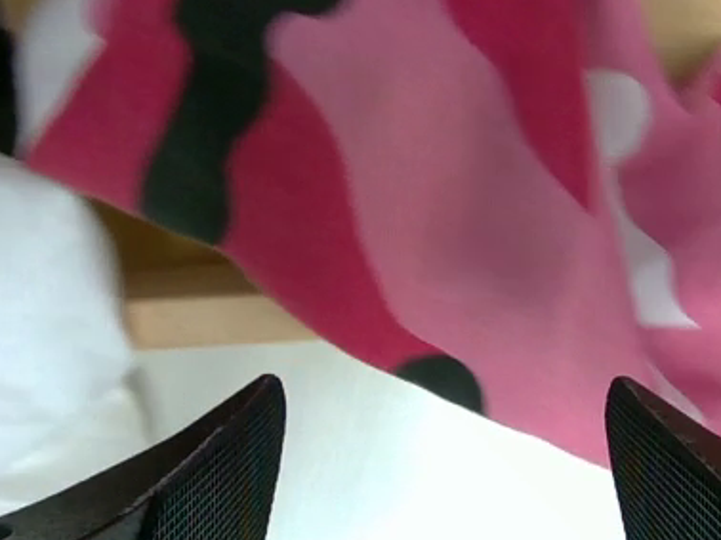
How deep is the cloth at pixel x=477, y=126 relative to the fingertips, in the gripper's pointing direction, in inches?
2.2
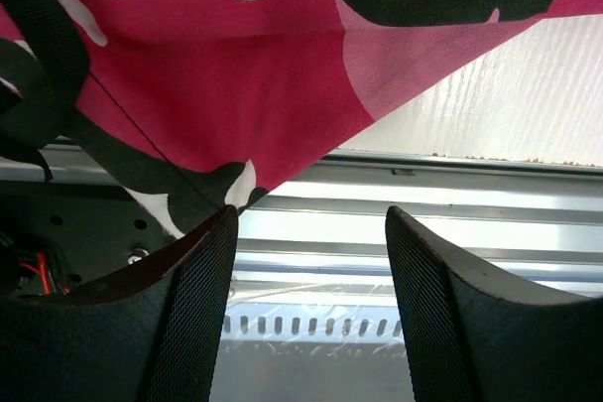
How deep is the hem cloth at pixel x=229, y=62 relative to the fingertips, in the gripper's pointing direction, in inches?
1.9
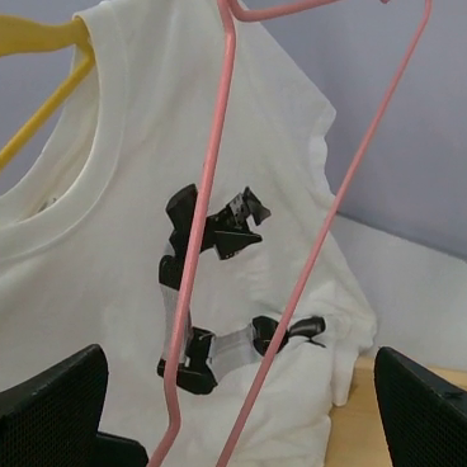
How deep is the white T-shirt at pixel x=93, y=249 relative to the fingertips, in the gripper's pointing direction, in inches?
7.1
